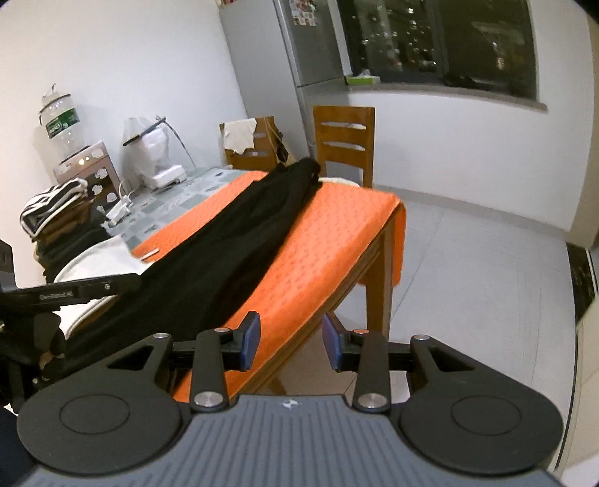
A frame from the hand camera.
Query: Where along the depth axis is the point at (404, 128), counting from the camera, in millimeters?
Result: 1783 millimeters
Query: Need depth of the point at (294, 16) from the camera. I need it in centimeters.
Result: 122.5 centimeters
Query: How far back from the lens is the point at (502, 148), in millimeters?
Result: 1383 millimeters
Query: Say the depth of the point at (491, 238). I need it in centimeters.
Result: 154.3 centimeters
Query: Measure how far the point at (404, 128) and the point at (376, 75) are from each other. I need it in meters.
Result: 0.454 meters
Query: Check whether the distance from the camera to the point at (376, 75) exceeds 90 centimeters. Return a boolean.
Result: True
